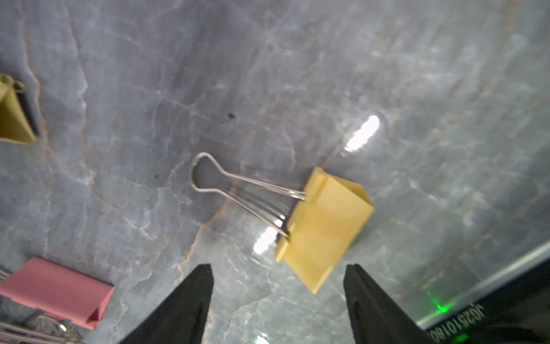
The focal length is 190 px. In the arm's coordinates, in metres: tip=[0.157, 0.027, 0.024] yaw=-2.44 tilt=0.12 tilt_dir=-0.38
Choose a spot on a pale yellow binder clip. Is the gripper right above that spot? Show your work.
Pale yellow binder clip: at (333, 210)
Spot straight below the gripper: (278, 256)
Offset right in the image ~ 0.024 m
Offset up in the image ~ 0.033 m
Image right, in the arm's axes = (cos(yaw), sin(yaw)) = (cos(-2.44), sin(-2.44)) = (-0.764, -0.645)
Image up, in the arm's axes = (-sin(yaw), cos(yaw)) = (0.645, -0.764)
Move = offset right * image right + offset up * image up = 0.024 * (-0.764, -0.645) + 0.033 * (0.645, -0.764) = (0.003, -0.041) m
New position = tip + move = (0.157, 0.027) + (0.003, -0.041) = (0.160, -0.014) m
Distance to move = sqrt(0.003**2 + (-0.041)**2) = 0.041 m
Lined up (within 0.02 m)? 0.041 >= 0.02, so no
